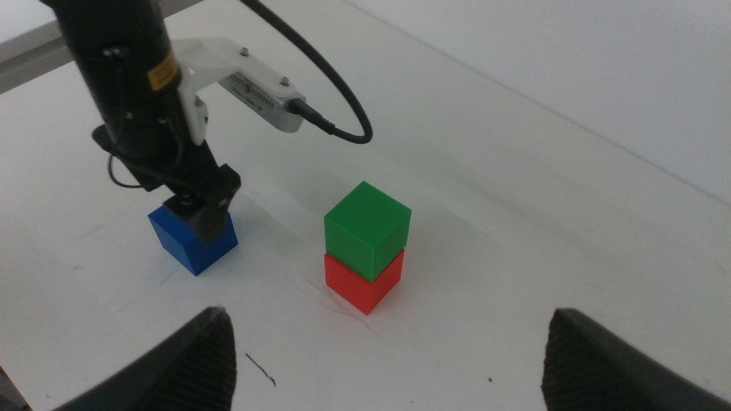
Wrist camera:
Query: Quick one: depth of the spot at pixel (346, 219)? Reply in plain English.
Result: Its depth is about 15.7 inches.
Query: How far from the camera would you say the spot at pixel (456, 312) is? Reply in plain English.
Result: That's 18.8 inches.
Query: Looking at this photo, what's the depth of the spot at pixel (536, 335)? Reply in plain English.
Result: 18.2 inches.
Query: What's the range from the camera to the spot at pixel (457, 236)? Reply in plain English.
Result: 20.8 inches from the camera.
